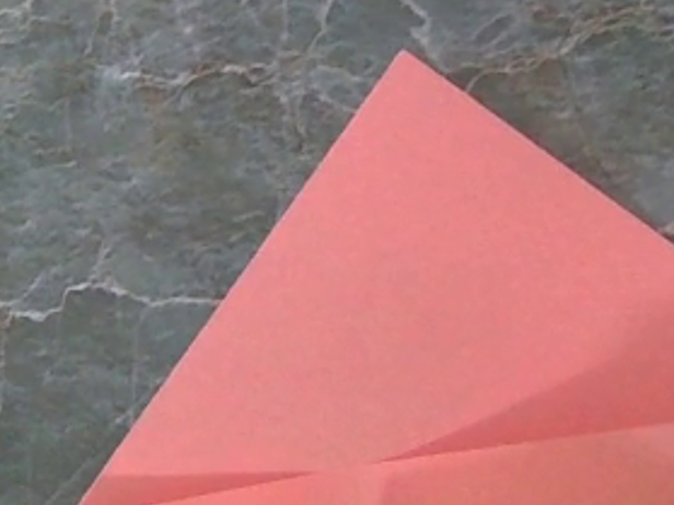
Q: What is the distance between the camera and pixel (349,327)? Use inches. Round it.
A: approx. 4 in
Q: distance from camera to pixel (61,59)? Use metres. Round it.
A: approx. 0.12 m
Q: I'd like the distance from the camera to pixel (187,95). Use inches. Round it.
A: approx. 4 in
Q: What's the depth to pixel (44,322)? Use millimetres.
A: approx. 115 mm
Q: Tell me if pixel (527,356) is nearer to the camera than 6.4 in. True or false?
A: true
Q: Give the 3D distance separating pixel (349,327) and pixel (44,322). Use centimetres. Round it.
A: approx. 4 cm
